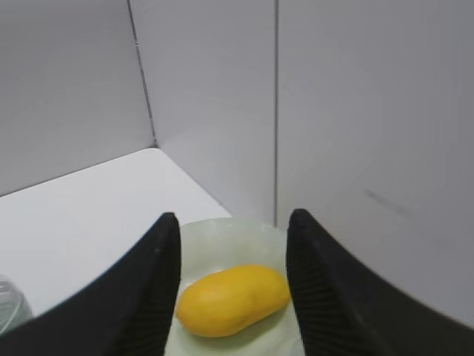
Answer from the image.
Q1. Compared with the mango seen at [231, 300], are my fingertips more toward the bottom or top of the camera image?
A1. top

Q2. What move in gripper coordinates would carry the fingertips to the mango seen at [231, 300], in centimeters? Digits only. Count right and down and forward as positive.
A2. -0.1, 20.3, 17.7

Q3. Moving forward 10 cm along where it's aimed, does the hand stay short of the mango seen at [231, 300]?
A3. yes

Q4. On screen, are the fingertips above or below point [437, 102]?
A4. below

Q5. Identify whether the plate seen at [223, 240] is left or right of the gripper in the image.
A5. left

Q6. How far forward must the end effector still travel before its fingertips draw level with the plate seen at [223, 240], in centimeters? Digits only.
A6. 28.4

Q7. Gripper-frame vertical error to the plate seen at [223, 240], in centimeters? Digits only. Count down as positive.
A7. 20.9

